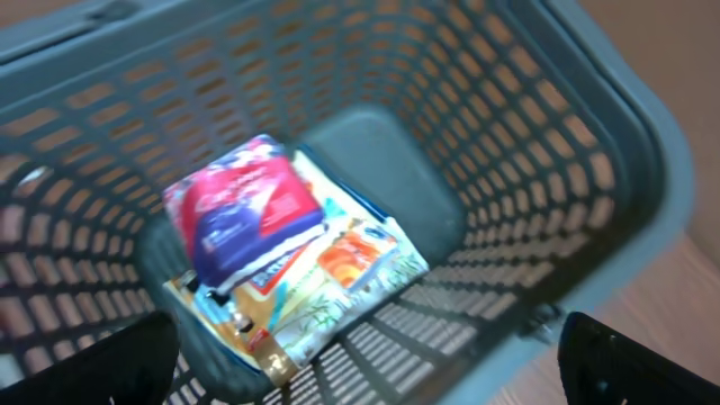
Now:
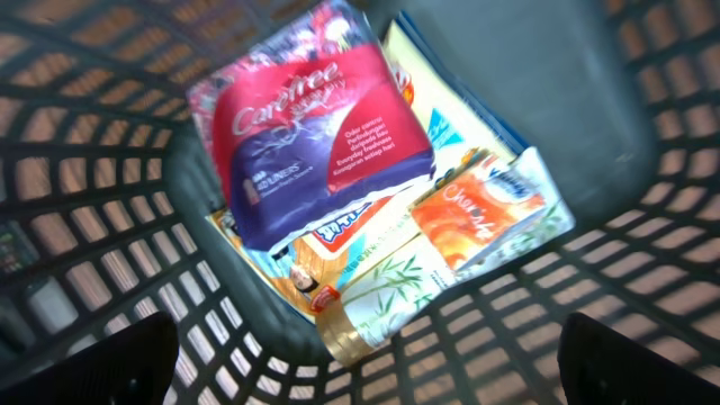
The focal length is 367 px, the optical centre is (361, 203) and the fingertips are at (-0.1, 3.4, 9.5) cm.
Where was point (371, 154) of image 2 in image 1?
[285, 213]
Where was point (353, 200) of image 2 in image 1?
[276, 245]
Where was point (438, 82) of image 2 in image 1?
[328, 181]
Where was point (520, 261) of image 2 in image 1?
[397, 293]
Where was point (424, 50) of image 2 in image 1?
[318, 163]
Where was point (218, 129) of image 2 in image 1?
[186, 209]
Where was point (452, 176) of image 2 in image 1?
[342, 235]
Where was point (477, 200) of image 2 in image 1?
[357, 245]
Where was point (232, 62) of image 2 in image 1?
[197, 170]
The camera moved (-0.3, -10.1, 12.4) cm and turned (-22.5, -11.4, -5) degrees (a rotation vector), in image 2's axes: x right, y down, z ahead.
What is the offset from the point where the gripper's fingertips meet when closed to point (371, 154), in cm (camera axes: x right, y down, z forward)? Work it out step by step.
In image 1: (285, 213)
Lens distortion: small
Without the rotation = (285, 213) rotated by (22.5, 11.4, 5) degrees = (363, 60)
Disparity in y = 60 - 154 = -94 px
Pixels from centre = 60 - 203 = -143 px
Depth = (focal length * move down - pixels from centre * move ahead) / disparity = (367 * (-10.1) - (-143) * 12.4) / (-94) = (-3706.7 - (-1773.2)) / (-94) = -1933.5 / (-94) = 20.6 cm
Right of the camera = (x - centre x) * depth / focal length = (371 - 361) * 20.6 / 367 = 0.6 cm
Down from the camera = (y - centre y) * depth / focal length = (154 - 203) * 20.6 / 367 = -2.8 cm
Offset = (right, down, depth) - fingertips = (0.6, -2.8, 20.6) - (-0.1, 3.4, 9.5) = (0.7, -6.2, 11.1) cm
Between the fingers? no
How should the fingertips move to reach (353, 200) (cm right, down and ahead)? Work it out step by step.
In image 1: (276, 245)
Lens distortion: small
Without the rotation = (276, 245) rotated by (22.5, 11.4, 5) degrees = (353, 94)
Disparity in y = 94 - 200 = -106 px
Pixels from centre = 94 - 203 = -109 px
Depth = (focal length * move down - pixels from centre * move ahead) / disparity = (367 * (-10.1) - (-109) * 12.4) / (-106) = (-3706.7 - (-1351.6)) / (-106) = -2355.1 / (-106) = 22.2 cm
Right of the camera = (x - centre x) * depth / focal length = (353 - 361) * 22.2 / 367 = -0.5 cm
Down from the camera = (y - centre y) * depth / focal length = (200 - 203) * 22.2 / 367 = -0.2 cm
Offset = (right, down, depth) - fingertips = (-0.5, -0.2, 22.2) - (-0.1, 3.4, 9.5) = (-0.4, -3.6, 12.7) cm
Between the fingers? no
